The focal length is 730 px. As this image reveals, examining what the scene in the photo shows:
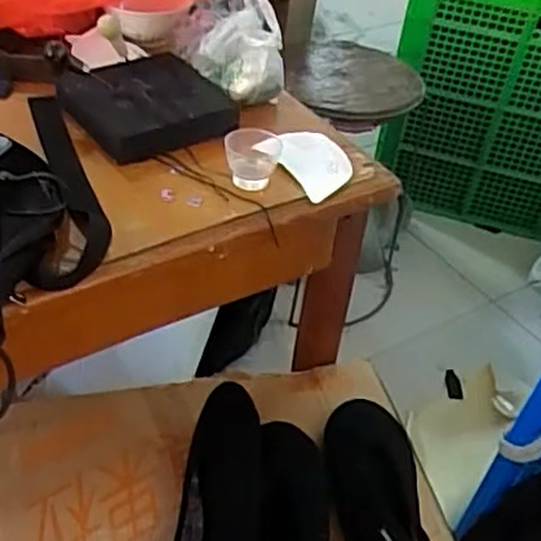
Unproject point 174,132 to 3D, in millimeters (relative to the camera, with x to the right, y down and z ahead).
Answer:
(-96, -138, 732)

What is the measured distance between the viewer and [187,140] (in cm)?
74.1

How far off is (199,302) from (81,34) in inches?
15.16

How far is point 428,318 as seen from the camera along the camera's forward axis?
142.3 centimetres

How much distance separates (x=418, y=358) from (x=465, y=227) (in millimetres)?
455

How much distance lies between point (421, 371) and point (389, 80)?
51.0 centimetres

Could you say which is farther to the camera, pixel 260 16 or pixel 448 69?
pixel 448 69

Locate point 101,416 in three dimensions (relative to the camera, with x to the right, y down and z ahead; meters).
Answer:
(-0.200, 0.172, 0.846)

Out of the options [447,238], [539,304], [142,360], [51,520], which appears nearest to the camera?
[51,520]

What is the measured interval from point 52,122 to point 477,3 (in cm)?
90.2

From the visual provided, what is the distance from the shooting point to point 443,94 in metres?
1.515

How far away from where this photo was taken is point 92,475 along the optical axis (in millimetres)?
773

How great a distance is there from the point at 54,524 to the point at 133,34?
58.6cm

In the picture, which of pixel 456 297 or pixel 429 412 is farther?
pixel 456 297

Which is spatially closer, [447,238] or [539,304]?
[539,304]

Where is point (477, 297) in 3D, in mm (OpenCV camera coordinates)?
(420, 56, 1493)

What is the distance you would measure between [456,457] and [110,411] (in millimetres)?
575

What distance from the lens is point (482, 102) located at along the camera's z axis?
4.927 ft

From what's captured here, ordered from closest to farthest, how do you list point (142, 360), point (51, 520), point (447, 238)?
point (51, 520) → point (142, 360) → point (447, 238)

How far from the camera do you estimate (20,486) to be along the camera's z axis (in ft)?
2.496

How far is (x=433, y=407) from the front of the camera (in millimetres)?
1264

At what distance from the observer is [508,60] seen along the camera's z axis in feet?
4.708

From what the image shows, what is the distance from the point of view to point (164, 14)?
0.869m
